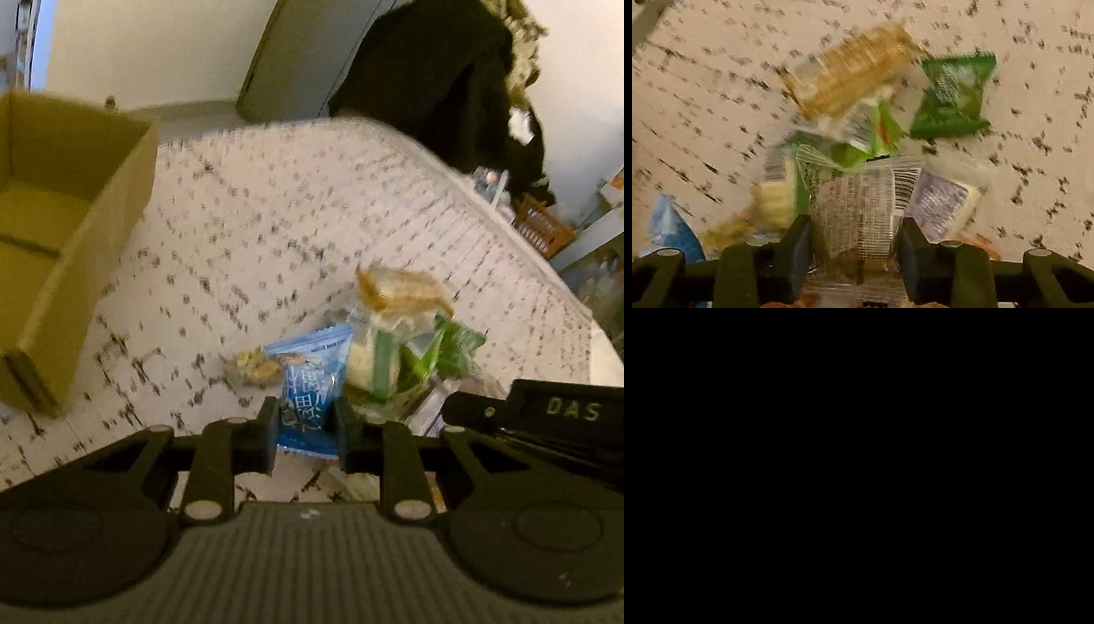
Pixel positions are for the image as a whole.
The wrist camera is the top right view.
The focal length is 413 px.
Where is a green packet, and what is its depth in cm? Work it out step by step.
Location: (955, 93)
Opposite edges: (948, 138), (956, 56)
Size in pixels = √((956 - 948)² + (138 - 56)²) = 82 px
Actual size ≈ 5.3 cm
Depth = focal length · actual size / size in pixels = 413 · 5.3 / 82 = 26.7 cm
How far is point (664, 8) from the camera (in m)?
1.308
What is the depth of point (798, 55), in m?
0.348
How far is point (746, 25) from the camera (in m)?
0.395
